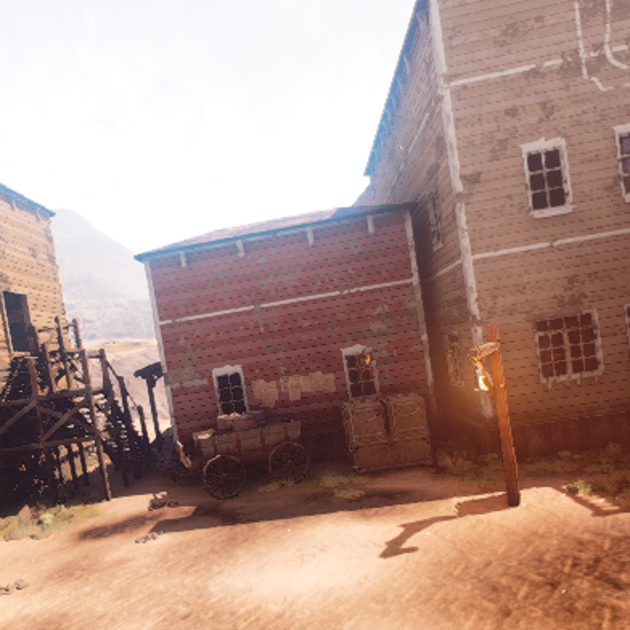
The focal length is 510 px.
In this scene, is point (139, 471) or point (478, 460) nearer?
point (478, 460)

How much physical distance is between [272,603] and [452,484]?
599cm

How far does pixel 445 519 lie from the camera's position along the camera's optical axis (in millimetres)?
9381

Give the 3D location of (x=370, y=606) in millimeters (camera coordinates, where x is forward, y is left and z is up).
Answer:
(6430, -734, -3852)

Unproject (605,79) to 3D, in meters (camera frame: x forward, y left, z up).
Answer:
(13.29, -6.39, 5.12)

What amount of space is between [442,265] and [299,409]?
5748mm

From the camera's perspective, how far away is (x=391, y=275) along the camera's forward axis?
15.9 metres

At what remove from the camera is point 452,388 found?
15.5 m

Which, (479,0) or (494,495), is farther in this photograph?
(479,0)

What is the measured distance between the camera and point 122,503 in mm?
13359

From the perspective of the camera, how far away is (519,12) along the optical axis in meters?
13.4

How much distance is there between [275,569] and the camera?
25.9 feet

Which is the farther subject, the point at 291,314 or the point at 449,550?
the point at 291,314

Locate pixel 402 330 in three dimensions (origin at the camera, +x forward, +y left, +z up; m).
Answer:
(15.75, -2.53, -0.55)

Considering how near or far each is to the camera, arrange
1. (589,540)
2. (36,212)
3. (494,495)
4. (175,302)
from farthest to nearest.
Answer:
(36,212), (175,302), (494,495), (589,540)

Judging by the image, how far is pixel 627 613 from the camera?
5811 millimetres

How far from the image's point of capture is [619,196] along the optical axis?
517 inches

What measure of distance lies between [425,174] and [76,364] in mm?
12864

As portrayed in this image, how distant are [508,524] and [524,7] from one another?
11471mm

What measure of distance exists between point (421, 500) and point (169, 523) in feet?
18.7

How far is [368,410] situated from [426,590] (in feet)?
22.5

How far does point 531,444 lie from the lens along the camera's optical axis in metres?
12.8

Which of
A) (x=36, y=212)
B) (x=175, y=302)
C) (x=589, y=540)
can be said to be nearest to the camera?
(x=589, y=540)
